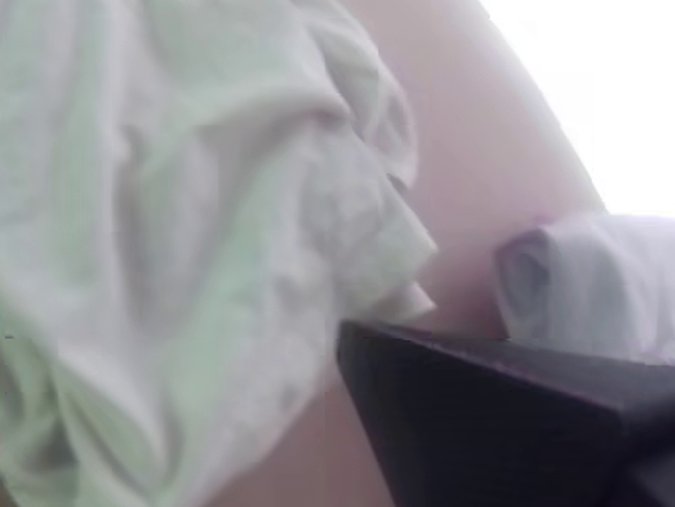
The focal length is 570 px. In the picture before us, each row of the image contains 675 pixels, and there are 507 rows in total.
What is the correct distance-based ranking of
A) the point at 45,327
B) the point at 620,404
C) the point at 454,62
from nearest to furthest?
1. the point at 620,404
2. the point at 45,327
3. the point at 454,62

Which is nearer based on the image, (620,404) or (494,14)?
(620,404)

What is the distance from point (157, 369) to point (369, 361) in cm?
6.7

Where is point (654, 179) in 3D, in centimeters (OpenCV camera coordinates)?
(38.4, -7.1, 60.1)

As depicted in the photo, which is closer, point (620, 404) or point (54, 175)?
point (620, 404)

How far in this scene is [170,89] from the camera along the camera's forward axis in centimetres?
17.1

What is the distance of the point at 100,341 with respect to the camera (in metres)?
0.13

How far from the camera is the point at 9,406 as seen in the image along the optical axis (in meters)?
0.13

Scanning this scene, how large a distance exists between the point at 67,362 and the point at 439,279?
20.9 centimetres

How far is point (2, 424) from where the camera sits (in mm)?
132

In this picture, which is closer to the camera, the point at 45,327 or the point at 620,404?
the point at 620,404

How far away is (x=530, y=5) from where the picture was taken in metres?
0.46

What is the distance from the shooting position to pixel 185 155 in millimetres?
154

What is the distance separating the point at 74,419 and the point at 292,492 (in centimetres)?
12.0

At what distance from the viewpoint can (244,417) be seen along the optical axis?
0.15 metres

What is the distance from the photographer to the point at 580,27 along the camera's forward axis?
0.56m

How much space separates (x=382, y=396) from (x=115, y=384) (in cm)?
7.1

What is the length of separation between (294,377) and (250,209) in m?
0.05

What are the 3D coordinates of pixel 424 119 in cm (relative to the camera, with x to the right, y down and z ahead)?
(5.2, -7.4, 32.0)

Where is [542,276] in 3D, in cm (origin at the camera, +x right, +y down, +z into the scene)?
(10.3, 1.3, 27.2)

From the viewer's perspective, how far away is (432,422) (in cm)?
8.2

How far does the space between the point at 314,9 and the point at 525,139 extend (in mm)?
220

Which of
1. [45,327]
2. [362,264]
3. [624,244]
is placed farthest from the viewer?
[624,244]
